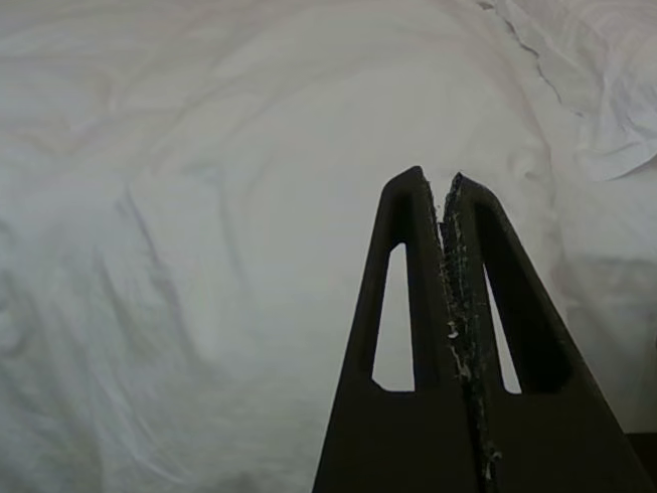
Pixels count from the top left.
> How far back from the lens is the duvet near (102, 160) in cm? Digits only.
66.3
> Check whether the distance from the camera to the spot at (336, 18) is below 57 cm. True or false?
False
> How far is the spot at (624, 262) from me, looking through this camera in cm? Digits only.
56.9
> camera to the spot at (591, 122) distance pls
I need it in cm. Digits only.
69.3
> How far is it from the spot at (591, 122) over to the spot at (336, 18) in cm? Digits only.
36.3
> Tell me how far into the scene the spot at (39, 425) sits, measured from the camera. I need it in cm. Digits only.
62.4
